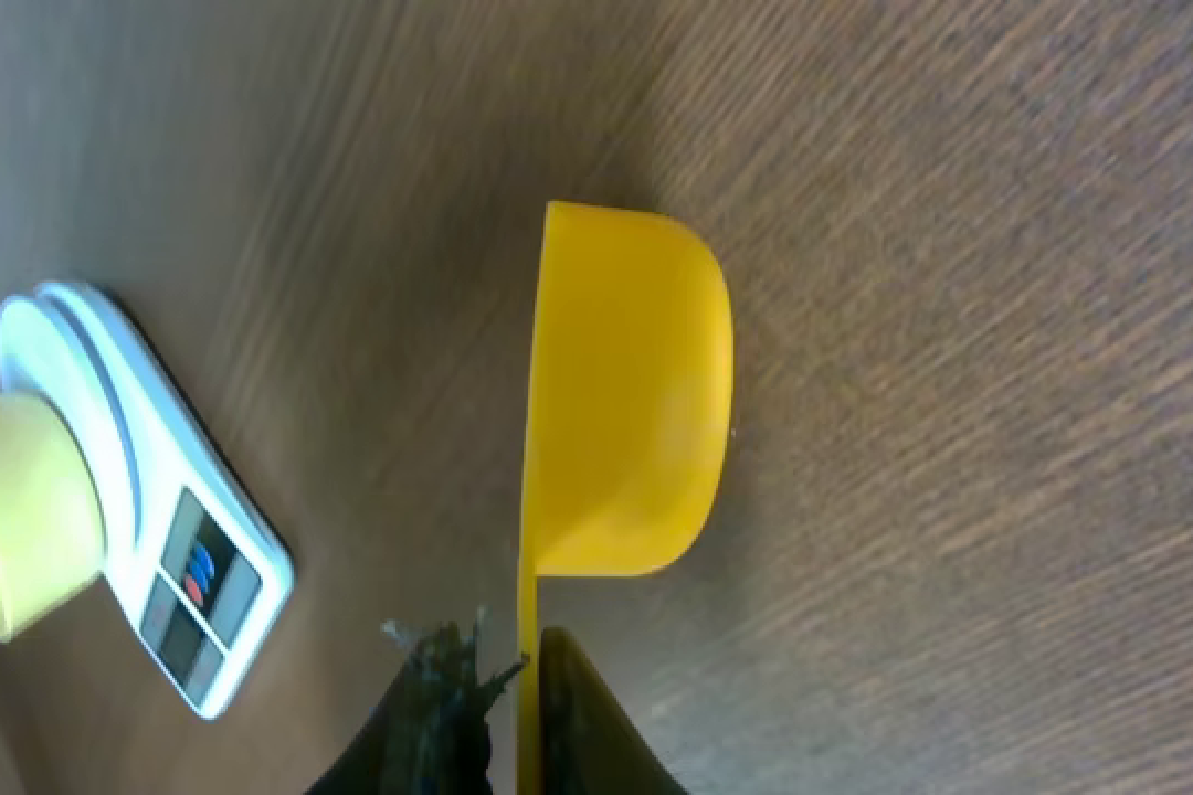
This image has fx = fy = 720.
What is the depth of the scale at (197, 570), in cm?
34.9
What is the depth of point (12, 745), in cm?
86.9
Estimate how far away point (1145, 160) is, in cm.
10.5
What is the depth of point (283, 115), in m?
0.235
